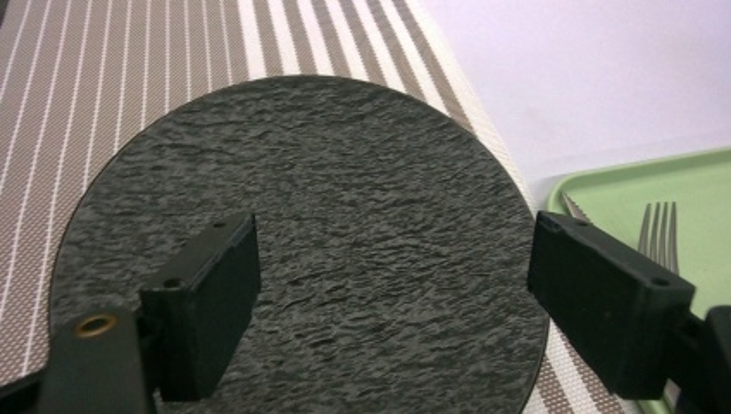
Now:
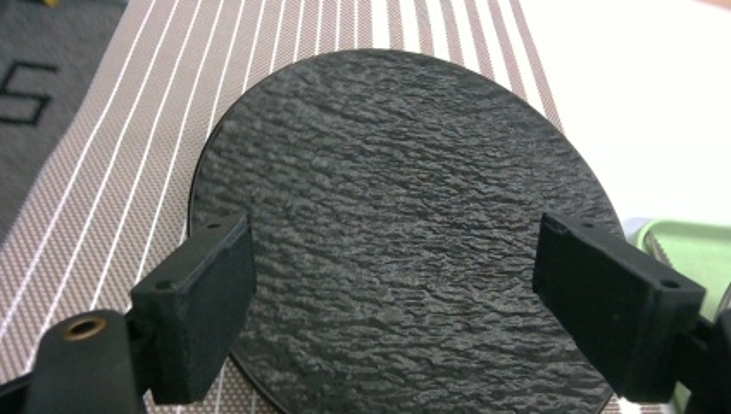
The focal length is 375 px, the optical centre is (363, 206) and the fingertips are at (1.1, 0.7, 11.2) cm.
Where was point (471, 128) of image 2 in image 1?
[358, 136]
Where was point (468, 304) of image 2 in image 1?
[379, 325]
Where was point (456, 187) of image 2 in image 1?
[351, 203]
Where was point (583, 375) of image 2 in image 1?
[505, 368]
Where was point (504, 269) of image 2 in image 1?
[414, 277]
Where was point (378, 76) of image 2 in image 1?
[249, 111]
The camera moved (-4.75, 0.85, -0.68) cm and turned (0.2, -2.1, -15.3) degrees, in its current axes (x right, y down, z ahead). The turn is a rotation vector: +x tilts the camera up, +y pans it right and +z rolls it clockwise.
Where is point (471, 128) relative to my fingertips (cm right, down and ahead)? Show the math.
Same point in image 1: (358, 136)
Lens distortion: small
Without the rotation = (358, 136) rotated by (-0.2, 2.1, 15.3) degrees = (390, 140)
Disparity in x = 390 − 471 = -81 px
Pixels from centre = 390 − 363 = 27 px
Depth = (focal length × move right − pixels from centre × move ahead) / disparity = (375 × (-4.75) − 27 × (-0.68)) / (-81) = (-1781.25 − (-18.36)) / (-81) = -1762.89 / (-81) = 21.8 cm
Right of the camera = (x − centre x) × depth / focal length = (471 − 363) × 21.8 / 375 = 6.3 cm
Down from the camera = (y − centre y) × depth / focal length = (128 − 206) × 21.8 / 375 = -4.5 cm
Offset = (right, down, depth) − fingertips = (6.3, -4.5, 21.8) − (1.1, 0.7, 11.2) = (5.2, -5.2, 10.6) cm
Is that point where the fingertips would close? no
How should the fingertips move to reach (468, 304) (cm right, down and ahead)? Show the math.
Same point in image 1: (379, 325)
Lens distortion: small
Without the rotation = (379, 325) rotated by (-0.2, 2.1, 15.3) degrees = (360, 328)
Disparity in x = 360 − 468 = -108 px
Pixels from centre = 360 − 363 = -3 px
Depth = (focal length × move right − pixels from centre × move ahead) / disparity = (375 × (-4.75) − (-3) × (-0.68)) / (-108) = (-1781.25 − 2.04) / (-108) = -1783.29 / (-108) = 16.5 cm
Right of the camera = (x − centre x) × depth / focal length = (468 − 363) × 16.5 / 375 = 4.6 cm
Down from the camera = (y − centre y) × depth / focal length = (304 − 206) × 16.5 / 375 = 4.3 cm
Offset = (right, down, depth) − fingertips = (4.6, 4.3, 16.5) − (1.1, 0.7, 11.2) = (3.5, 3.6, 5.3) cm
Is that point where the fingertips would close? no
